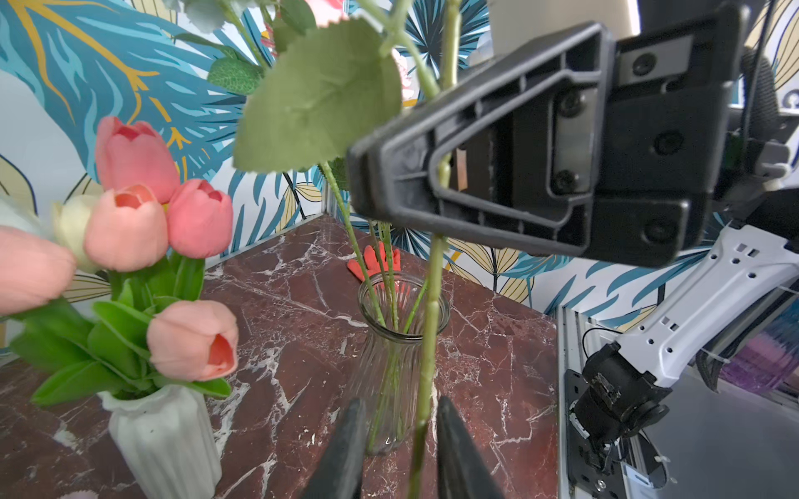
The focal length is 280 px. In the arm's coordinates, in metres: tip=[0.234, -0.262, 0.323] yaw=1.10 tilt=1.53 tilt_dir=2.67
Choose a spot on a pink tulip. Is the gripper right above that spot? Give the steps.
Pink tulip: at (192, 333)
Spot straight below the gripper: (399, 406)
Gap right in the image ≈ -0.088 m
Gap up in the image ≈ 0.029 m
Image right, in the arm's axes = (cos(yaw), sin(yaw)) = (cos(1.10), sin(1.10)) = (0.454, 0.891)
Image up, in the arm's axes = (-sin(yaw), cos(yaw)) = (-0.891, 0.454)
Move = gap right · image right + gap up · image up = -0.088 · (0.454, 0.891) + 0.029 · (-0.891, 0.454) = (-0.066, -0.065) m
Target = tip + move = (0.234, -0.262) + (-0.066, -0.065) = (0.168, -0.327) m
Distance to move = √((-0.066)² + (-0.065)²) = 0.093 m
Lined up (within 0.02 m)? 0.093 ≥ 0.02, so no
